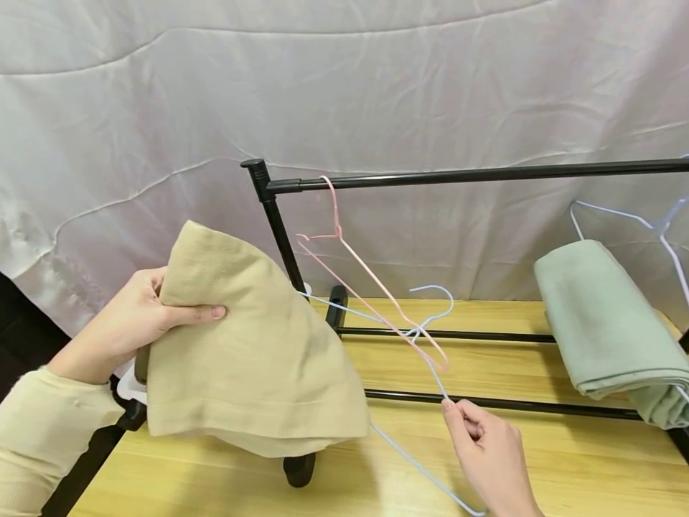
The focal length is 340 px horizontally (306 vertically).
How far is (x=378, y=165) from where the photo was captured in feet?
2.03

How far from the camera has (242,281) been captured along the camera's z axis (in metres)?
0.36

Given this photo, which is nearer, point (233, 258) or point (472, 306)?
point (233, 258)

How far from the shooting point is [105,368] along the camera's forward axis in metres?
0.30

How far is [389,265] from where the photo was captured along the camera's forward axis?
796 millimetres

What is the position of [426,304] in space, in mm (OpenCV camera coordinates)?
(193, 121, 826)

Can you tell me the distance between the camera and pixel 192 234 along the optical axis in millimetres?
321

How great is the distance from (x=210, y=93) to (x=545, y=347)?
0.81 metres

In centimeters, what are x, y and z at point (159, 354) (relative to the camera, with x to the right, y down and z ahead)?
(-18.9, 10.7, 33.8)

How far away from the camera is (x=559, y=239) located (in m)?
0.69

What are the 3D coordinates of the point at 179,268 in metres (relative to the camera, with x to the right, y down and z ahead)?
(-0.159, 0.011, 0.321)

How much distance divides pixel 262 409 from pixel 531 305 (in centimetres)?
67.1

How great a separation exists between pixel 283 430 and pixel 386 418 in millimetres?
279

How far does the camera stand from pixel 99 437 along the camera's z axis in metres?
0.57

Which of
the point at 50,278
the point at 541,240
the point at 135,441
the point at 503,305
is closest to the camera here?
the point at 50,278

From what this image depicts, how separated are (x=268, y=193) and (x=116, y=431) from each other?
54.1cm

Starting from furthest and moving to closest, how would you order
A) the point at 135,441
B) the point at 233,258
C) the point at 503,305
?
1. the point at 503,305
2. the point at 135,441
3. the point at 233,258

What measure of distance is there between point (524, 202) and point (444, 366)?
1.350 ft

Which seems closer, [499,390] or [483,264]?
[499,390]

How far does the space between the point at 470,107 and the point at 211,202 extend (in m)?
0.53

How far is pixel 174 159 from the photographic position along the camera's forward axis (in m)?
0.66

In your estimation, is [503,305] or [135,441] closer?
[135,441]

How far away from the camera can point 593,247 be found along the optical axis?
570mm
